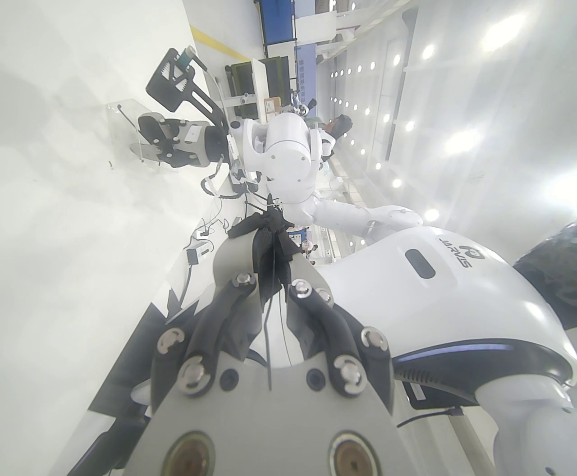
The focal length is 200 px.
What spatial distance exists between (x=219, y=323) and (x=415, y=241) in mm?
430

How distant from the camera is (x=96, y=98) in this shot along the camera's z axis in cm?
28.8

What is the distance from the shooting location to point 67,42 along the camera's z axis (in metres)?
0.255

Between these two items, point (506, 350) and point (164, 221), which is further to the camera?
point (164, 221)

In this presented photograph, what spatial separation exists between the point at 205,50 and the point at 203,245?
2.063m

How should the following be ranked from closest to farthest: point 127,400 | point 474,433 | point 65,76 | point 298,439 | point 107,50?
point 298,439 < point 65,76 < point 107,50 < point 127,400 < point 474,433

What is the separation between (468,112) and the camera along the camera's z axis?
3314mm

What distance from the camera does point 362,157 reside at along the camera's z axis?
5845mm

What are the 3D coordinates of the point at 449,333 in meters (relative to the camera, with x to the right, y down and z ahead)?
(0.245, 0.138, 0.287)

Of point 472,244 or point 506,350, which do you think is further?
point 472,244

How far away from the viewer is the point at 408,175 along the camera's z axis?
4.519 meters

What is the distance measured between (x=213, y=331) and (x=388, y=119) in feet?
20.145

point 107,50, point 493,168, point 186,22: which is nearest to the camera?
point 107,50

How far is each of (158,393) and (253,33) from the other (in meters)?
5.926

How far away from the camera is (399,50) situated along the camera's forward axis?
4.256 m

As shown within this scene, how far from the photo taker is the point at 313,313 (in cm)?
8.0

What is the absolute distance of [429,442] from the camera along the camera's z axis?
7.459 ft

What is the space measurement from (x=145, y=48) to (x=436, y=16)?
221.65 inches

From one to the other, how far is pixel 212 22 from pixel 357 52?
4.900 meters

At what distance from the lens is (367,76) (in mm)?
5235

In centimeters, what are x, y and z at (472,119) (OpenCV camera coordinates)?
(317.1, -190.9, 327.7)

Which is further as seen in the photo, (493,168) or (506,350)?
(493,168)

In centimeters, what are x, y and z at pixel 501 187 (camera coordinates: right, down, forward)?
(352.4, -76.6, 316.5)
